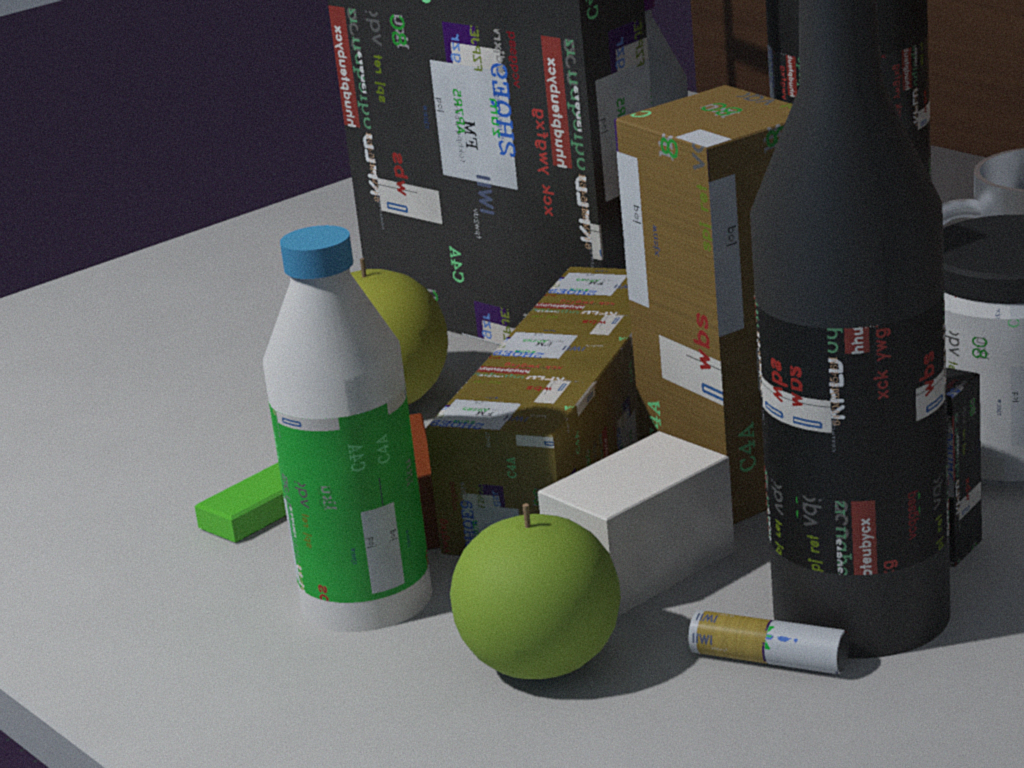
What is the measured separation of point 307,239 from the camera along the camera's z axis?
929 mm

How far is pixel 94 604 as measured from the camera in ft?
3.352

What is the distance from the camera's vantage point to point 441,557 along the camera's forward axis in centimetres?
103.0

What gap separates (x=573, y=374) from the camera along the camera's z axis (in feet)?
3.420

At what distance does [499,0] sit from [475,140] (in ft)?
0.286

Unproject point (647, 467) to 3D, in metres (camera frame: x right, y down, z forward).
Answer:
(0.061, 0.038, 0.983)

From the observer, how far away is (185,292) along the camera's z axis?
138.7 cm

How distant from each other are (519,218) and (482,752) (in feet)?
1.340

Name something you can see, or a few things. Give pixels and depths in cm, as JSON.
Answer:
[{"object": "box", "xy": [537, 407], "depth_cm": 101.2}, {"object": "battery", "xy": [769, 641], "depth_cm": 90.5}]

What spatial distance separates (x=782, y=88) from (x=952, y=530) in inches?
13.01

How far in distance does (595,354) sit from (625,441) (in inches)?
1.95

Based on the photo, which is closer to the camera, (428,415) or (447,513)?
(447,513)

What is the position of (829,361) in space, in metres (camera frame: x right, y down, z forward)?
(0.125, -0.009, 0.859)

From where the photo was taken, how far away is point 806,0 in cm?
83.0

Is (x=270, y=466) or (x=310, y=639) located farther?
(x=270, y=466)

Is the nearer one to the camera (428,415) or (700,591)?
(700,591)

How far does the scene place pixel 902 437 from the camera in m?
0.873

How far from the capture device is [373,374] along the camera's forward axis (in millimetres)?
931
